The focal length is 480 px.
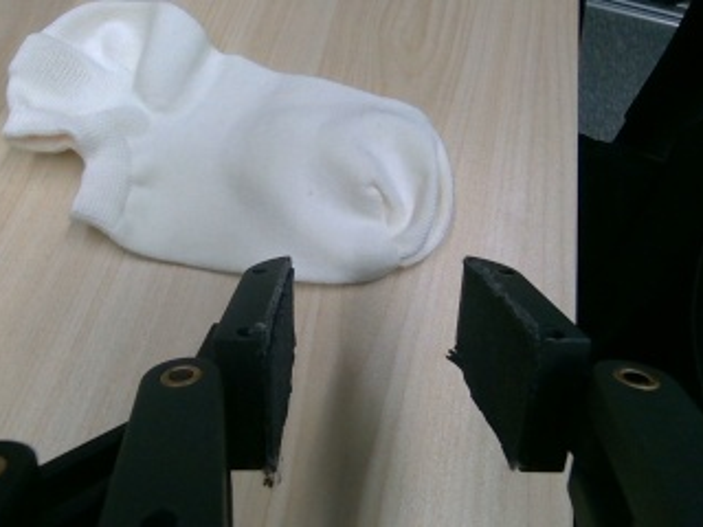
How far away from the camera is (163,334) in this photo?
143 millimetres

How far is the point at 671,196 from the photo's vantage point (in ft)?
0.916

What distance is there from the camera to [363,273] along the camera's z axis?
0.515ft

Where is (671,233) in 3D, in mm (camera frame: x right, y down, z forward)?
(177, -17, 269)

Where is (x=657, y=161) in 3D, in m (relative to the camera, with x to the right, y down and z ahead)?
(0.195, -0.065, 0.308)

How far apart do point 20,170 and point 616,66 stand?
125.9cm

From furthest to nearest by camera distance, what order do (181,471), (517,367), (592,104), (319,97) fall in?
(592,104) > (319,97) > (517,367) > (181,471)

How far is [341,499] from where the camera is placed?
0.132m

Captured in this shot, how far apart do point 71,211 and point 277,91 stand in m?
0.085

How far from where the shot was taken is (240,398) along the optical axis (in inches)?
2.89

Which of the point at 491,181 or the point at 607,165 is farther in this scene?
the point at 607,165

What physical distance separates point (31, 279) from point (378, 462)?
0.120m

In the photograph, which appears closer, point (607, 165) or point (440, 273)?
point (440, 273)

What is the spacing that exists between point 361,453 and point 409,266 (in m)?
0.061

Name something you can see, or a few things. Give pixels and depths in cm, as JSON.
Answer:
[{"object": "sock", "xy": [231, 154], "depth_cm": 16.9}]

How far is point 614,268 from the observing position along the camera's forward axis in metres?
0.274

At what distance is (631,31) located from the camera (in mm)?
1156

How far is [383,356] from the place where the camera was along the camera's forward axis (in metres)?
0.149
